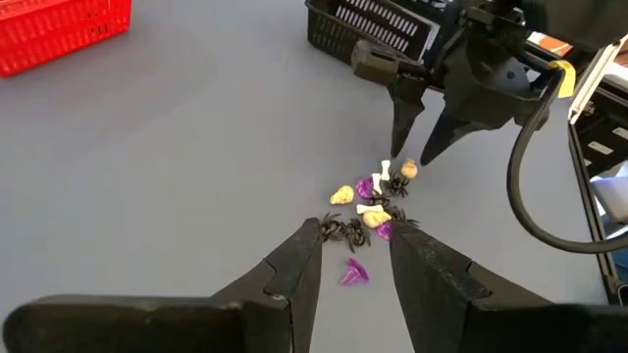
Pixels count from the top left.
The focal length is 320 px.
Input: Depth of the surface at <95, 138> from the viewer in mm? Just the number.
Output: 262
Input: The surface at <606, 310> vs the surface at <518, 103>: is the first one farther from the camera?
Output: No
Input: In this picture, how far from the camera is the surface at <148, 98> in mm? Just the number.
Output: 298
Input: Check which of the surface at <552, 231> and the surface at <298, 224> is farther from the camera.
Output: surface at <552, 231>
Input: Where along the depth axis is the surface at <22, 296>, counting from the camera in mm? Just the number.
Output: 194
